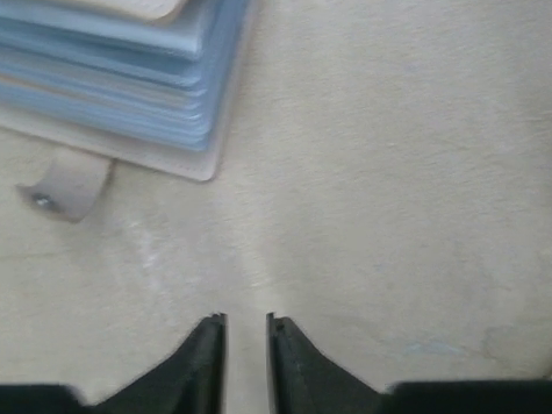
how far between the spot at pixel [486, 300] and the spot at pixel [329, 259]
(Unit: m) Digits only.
0.059

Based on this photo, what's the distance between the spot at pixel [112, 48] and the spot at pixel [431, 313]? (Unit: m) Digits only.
0.143

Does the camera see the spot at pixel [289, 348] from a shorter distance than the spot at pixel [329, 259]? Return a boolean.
true

